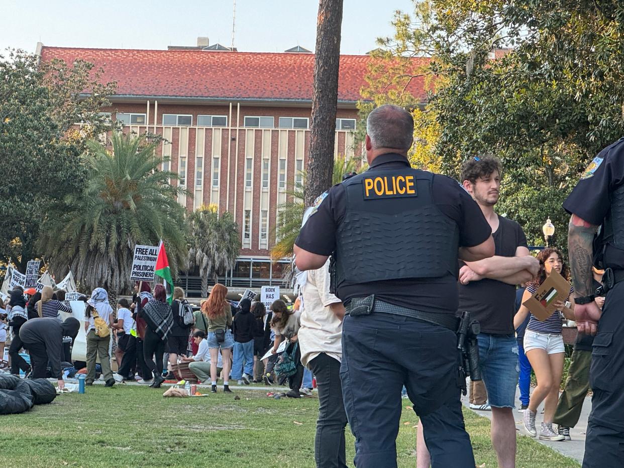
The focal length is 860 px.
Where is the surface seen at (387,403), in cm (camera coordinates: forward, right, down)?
(366, 32, 73)

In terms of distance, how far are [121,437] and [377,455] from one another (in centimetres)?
513

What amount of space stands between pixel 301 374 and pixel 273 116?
2340 inches

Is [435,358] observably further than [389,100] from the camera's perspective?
No

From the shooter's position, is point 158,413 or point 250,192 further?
point 250,192

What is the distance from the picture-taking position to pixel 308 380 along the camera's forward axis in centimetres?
1572

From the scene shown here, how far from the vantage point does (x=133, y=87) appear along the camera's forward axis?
71.4 m

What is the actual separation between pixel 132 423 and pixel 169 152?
204 feet

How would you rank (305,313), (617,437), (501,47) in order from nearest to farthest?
(617,437) → (305,313) → (501,47)

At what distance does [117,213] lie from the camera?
4034 cm

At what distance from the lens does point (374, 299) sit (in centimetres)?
372

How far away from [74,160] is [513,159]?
945 inches

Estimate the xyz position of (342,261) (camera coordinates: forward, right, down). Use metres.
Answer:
(3.89, 0.14, 0.12)

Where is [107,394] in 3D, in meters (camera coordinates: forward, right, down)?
(14.09, -3.37, 2.65)

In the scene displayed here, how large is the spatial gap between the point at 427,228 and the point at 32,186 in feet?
117

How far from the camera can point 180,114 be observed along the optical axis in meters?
72.4

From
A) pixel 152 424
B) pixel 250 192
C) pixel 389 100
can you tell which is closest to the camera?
pixel 152 424

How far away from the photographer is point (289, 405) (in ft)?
42.2

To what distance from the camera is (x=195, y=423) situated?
9898 mm

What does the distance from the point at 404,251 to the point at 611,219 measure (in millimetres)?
932

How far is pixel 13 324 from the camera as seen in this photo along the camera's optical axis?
17984mm

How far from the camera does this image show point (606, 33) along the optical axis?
15359 millimetres

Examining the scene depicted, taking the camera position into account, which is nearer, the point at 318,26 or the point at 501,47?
the point at 318,26
